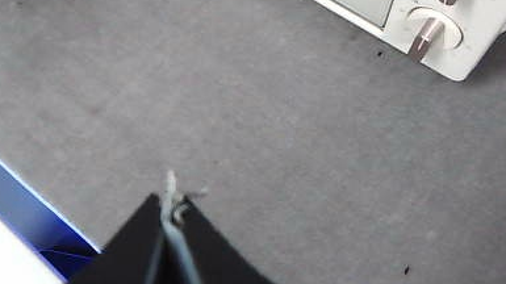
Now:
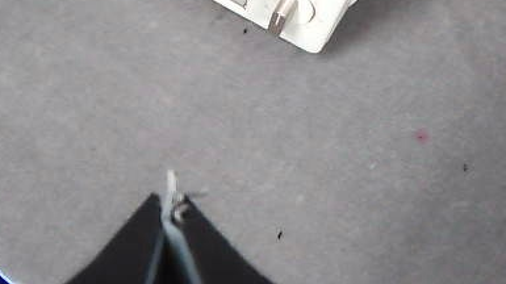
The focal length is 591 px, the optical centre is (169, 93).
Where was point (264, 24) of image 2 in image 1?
[403, 47]
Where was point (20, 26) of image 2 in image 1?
[152, 38]
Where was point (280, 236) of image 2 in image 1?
[407, 271]
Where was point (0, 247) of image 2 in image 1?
hidden
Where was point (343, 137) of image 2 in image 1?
[484, 173]
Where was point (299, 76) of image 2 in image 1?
[436, 104]
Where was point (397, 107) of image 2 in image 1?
out of view
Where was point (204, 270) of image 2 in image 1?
on the gripper
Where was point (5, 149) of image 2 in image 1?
[132, 154]
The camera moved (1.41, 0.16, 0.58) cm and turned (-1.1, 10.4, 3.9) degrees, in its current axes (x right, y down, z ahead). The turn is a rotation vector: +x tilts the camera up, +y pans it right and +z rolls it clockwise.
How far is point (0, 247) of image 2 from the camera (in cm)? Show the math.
In image 1: hidden, so can't triangulate
Estimated depth ≈ 42.7 cm
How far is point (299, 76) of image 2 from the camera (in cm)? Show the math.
In image 1: (436, 104)
Lens distortion: small
With the camera's turn undone = (436, 104) rotated by (1.1, -10.4, -3.9) degrees = (315, 79)
Shift in x = 315 − 299 = 16 px
Pixels from centre = 315 − 169 = 146 px
Depth = (focal length × move right − pixels from centre × move ahead) / shift = (591 × 1.41 − 146 × 0.58) / 16 = (833.31 − 84.68) / 16 = 748.63 / 16 = 46.8 cm
